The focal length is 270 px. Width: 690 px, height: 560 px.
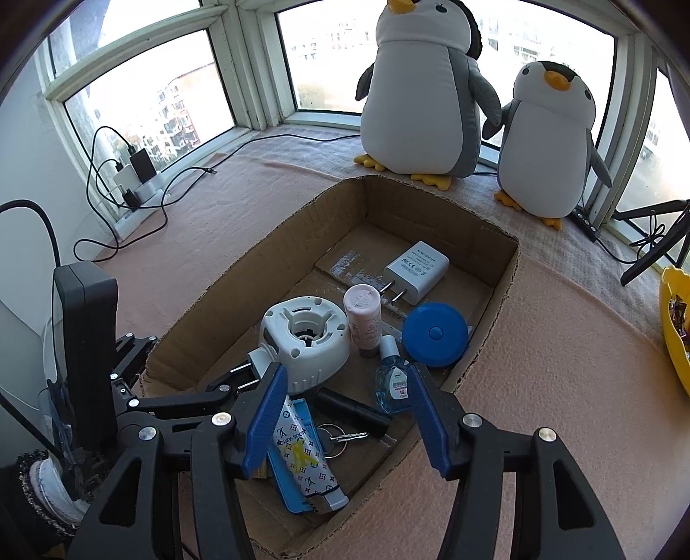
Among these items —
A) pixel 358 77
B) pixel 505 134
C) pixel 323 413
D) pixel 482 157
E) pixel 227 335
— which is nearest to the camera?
pixel 323 413

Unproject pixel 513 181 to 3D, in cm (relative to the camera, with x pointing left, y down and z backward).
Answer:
(-20.8, -14.7, -26.0)

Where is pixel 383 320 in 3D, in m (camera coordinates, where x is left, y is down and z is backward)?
(-0.030, 0.017, -0.211)

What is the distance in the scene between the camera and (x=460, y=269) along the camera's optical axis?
0.760 feet

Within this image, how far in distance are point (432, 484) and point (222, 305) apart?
20.3 cm

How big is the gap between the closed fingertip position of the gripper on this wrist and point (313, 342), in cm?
3.7

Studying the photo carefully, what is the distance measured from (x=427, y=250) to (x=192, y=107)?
610mm

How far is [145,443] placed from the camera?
0.054 m

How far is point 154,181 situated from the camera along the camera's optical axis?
0.387m

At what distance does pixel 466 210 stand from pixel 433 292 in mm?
75

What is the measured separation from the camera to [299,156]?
1.368ft

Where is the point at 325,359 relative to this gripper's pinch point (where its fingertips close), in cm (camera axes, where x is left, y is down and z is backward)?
(1.3, -0.1, -2.7)

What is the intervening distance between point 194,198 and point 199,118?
264 millimetres

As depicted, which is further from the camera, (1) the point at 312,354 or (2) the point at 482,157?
(2) the point at 482,157

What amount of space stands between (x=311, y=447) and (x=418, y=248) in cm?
17.2

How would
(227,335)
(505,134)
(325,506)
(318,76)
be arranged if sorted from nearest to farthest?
(325,506) < (227,335) < (505,134) < (318,76)

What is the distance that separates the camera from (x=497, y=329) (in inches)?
7.90

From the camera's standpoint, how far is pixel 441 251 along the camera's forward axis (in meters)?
0.237

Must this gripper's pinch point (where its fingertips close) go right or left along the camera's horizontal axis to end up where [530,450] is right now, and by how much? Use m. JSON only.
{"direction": "right", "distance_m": 0.056}

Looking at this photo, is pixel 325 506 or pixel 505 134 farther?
pixel 505 134

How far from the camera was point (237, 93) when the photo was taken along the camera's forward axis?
0.453 m

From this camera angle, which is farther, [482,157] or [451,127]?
[482,157]

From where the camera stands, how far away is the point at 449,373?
0.181 m

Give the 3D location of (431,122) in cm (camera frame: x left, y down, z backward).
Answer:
(-10.5, -21.7, -26.2)

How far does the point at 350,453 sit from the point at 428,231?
198mm

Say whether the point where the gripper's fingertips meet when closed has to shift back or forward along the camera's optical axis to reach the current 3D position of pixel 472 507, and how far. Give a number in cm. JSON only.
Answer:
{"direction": "back", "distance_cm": 8.9}

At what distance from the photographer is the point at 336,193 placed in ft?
0.756
